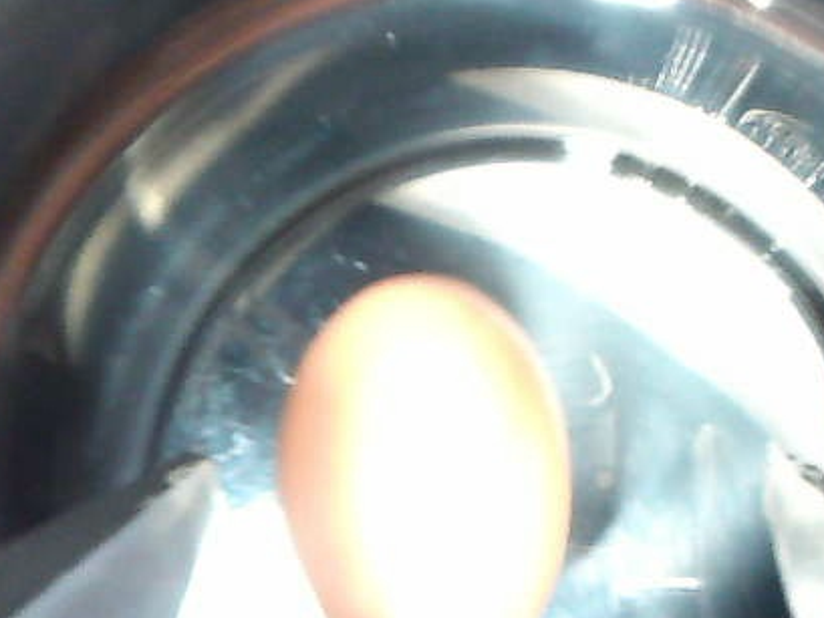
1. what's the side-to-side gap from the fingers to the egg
left: 0.4 inches
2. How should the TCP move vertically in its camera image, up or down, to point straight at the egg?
up
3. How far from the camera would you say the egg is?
4.4 inches
